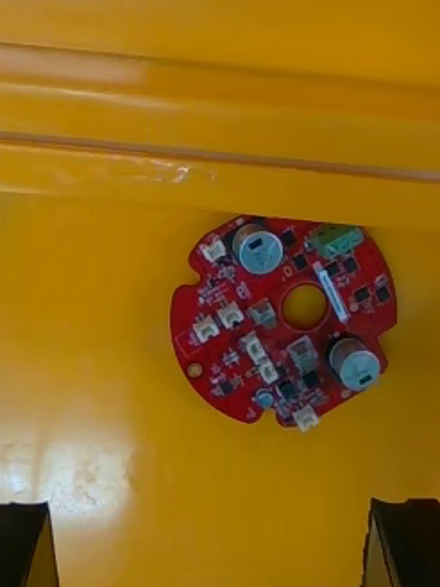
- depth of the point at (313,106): 20.5 centimetres.
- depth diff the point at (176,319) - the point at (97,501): -4.9 centimetres.
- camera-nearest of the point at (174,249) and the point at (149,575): The point at (174,249).
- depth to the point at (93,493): 32.3 centimetres.
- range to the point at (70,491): 32.2 centimetres.
